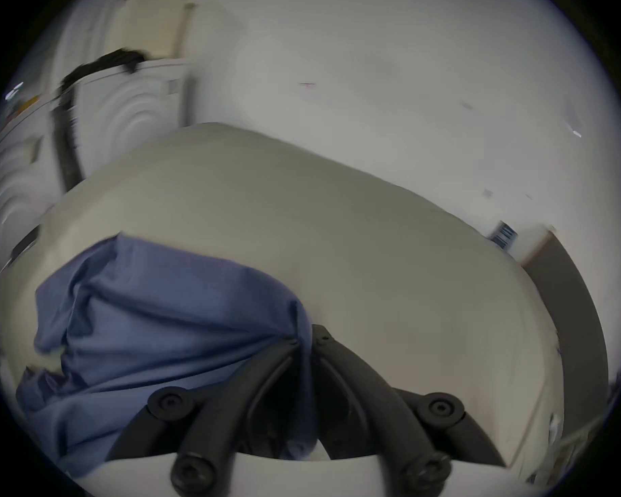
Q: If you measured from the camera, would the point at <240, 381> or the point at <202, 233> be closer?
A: It's the point at <240, 381>.
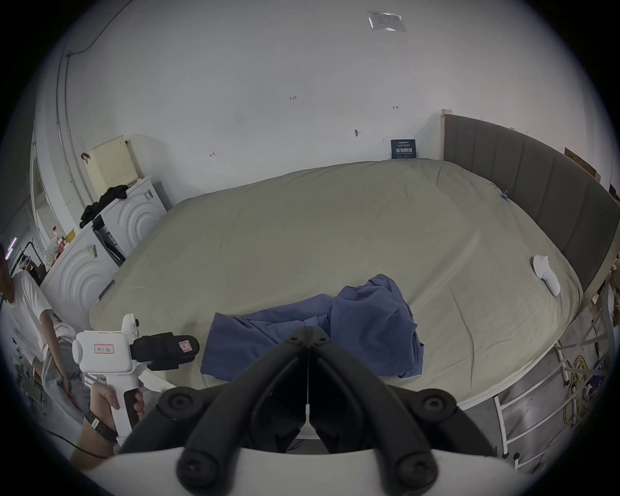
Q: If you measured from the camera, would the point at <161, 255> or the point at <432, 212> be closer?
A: It's the point at <432, 212>.
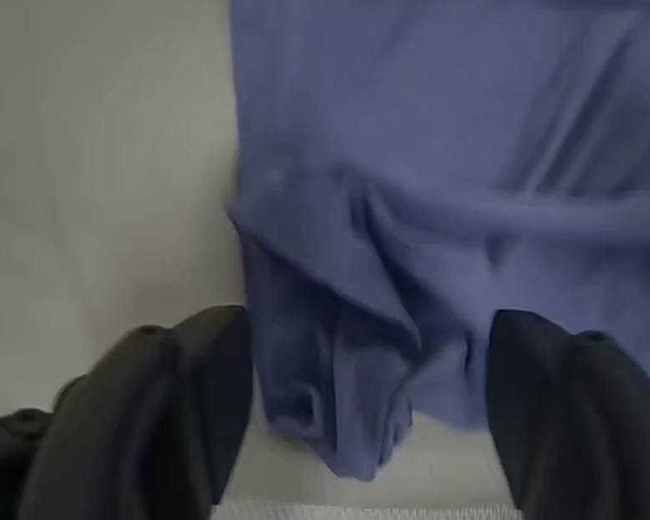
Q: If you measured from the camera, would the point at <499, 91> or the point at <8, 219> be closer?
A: It's the point at <8, 219>.
